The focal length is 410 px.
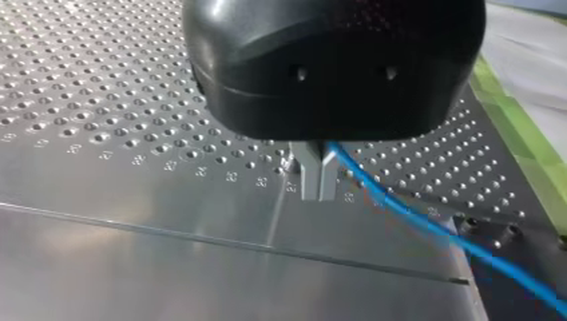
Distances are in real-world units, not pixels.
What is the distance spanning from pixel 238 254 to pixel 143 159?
94mm

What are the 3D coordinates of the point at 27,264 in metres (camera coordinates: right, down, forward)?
(-0.123, 0.043, 0.193)

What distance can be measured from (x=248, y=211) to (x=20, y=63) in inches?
8.92

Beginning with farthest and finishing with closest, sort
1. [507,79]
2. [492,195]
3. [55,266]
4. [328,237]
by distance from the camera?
[507,79]
[492,195]
[328,237]
[55,266]

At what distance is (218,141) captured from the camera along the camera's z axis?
0.959ft

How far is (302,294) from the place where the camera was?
210mm

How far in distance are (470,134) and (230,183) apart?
234 mm

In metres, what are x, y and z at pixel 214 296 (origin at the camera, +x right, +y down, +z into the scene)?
(-0.036, 0.060, 0.200)

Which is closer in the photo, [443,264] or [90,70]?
[443,264]

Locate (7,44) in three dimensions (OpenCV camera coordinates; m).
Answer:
(-0.230, -0.105, 0.333)

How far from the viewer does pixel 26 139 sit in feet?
0.836

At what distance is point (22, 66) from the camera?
12.50 inches

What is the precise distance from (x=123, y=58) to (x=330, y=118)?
318 mm

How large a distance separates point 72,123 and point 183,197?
100mm

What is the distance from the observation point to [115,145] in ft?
0.878

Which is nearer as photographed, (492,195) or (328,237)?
(328,237)

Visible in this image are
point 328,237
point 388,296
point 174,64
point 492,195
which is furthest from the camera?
point 174,64

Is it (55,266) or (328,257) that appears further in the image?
(328,257)

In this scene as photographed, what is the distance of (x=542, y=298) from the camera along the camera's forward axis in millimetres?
236

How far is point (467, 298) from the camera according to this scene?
230mm

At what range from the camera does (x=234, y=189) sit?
0.848ft

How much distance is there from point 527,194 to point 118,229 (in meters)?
0.295

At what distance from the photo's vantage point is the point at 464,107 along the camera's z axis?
0.410 meters
